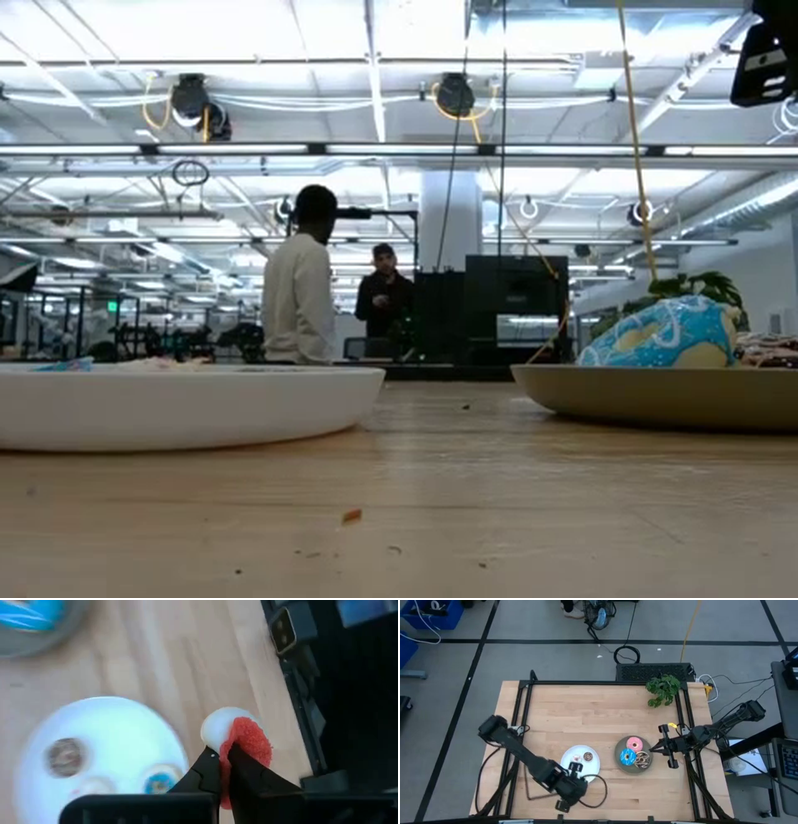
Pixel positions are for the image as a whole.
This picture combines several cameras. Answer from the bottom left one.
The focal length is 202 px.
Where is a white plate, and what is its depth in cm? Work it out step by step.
Location: (125, 718)
Edge pixels: (15, 776), (175, 731)
Size in pixels = sqrt((175 - 15)^2 + (776 - 731)^2) = 166 px
Real size: about 19.9 cm
Depth = focal length * real size / size in pixels = 202 * 19.9 / 166 = 24.2 cm
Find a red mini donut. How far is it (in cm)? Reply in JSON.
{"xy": [252, 743], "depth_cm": 11.4}
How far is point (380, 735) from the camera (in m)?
0.266
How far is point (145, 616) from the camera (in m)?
0.257
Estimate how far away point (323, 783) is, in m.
0.252
